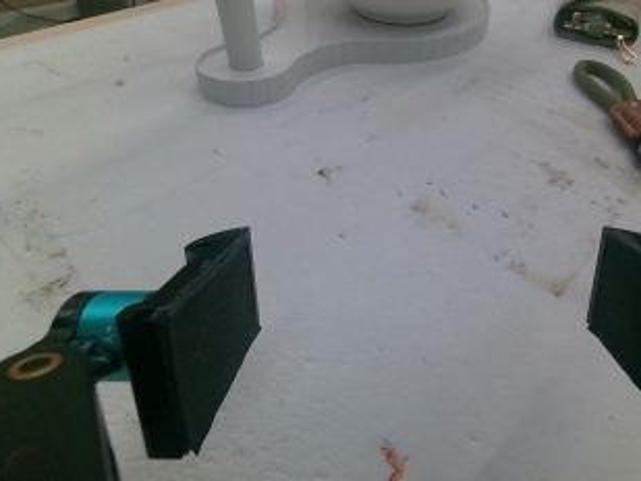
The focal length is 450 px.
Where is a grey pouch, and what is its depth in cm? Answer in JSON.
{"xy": [592, 27], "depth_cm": 33.7}
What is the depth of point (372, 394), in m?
0.14
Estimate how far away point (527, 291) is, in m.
0.17
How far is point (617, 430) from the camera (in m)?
0.14
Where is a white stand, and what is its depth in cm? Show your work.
Position in the image: (326, 38)
Edge pixels: (204, 53), (455, 53)
Span in pixels = 455 - 204 = 251 px
True span ≈ 16.5 cm
Depth = focal length * true span / span in pixels = 450 * 16.5 / 251 = 29.6 cm
